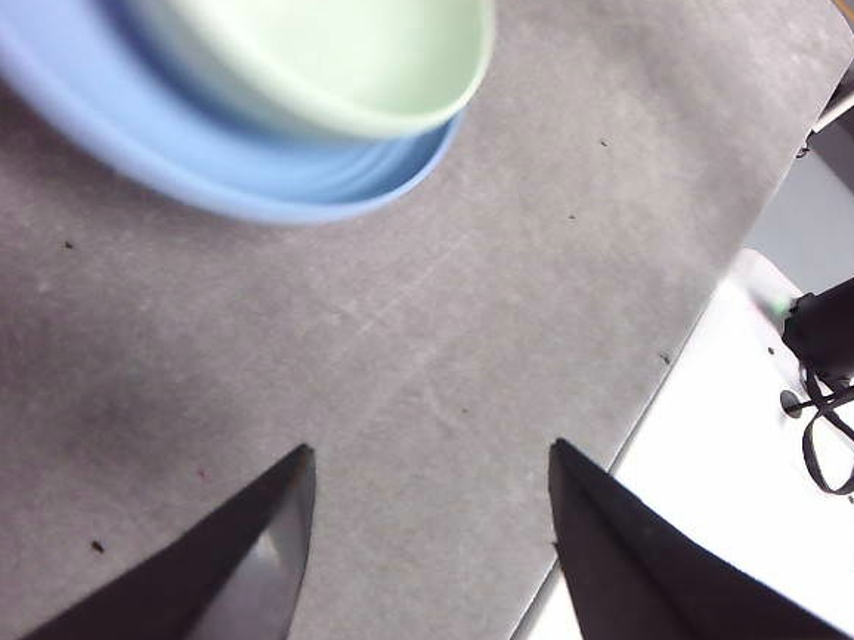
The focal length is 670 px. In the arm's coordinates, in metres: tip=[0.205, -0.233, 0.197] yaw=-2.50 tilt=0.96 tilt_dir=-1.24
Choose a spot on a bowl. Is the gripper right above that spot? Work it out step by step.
Bowl: pixel (321, 27)
Where the gripper would land: (260, 593)
Offset right in the image ≈ -0.014 m (as if seen from straight overhead; perspective puts the point's pixel right of the landing spot)
Offset up in the image ≈ 0.252 m
Image right, in the arm's axes = (cos(yaw), sin(yaw)) = (cos(-2.50), sin(-2.50)) = (-0.801, -0.598)
Image up, in the arm's axes = (-sin(yaw), cos(yaw)) = (0.598, -0.801)
Move = offset right × image right + offset up × image up = -0.014 × (-0.801, -0.598) + 0.252 × (0.598, -0.801) = (0.162, -0.193) m
New position = tip + move = (0.205, -0.233) + (0.162, -0.193) = (0.367, -0.426) m
Length of the move = √(0.162² + (-0.193)²) = 0.252 m
Lined up (within 0.02 m)? 0.252 ≥ 0.02, so no
